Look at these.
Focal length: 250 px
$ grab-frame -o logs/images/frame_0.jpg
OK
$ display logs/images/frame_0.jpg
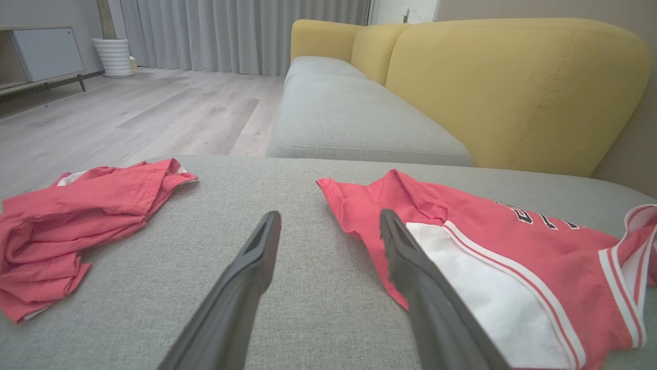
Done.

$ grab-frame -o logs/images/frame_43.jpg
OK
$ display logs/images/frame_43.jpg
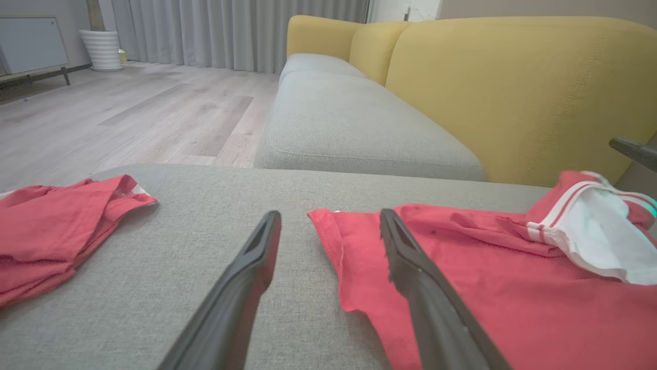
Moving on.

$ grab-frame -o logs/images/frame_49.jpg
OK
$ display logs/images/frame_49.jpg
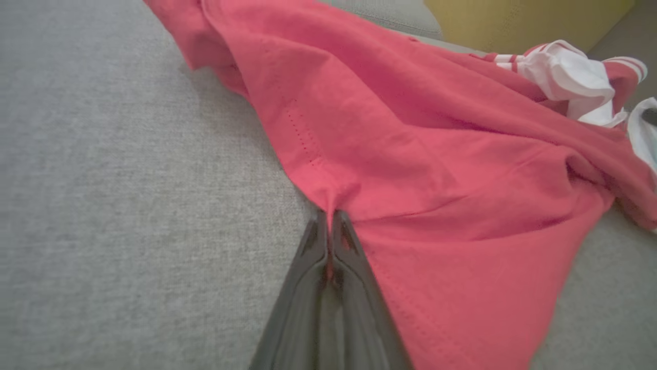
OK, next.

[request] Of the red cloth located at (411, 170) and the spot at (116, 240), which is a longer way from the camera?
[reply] the red cloth located at (411, 170)
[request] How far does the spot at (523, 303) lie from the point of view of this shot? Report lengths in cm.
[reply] approximately 9.7 cm
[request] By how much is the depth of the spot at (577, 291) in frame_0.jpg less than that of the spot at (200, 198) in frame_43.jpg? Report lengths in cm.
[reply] 8.6 cm
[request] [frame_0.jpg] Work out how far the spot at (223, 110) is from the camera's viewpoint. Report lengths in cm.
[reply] approximately 190.1 cm
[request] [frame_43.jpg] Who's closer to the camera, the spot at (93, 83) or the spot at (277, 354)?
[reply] the spot at (277, 354)
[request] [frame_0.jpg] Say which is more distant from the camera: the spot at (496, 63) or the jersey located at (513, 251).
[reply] the spot at (496, 63)
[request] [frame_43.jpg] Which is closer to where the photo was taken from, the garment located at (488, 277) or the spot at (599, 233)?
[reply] the garment located at (488, 277)
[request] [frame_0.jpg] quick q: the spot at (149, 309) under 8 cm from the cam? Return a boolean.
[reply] false
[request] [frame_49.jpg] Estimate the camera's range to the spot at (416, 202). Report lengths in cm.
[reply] approximately 10.7 cm
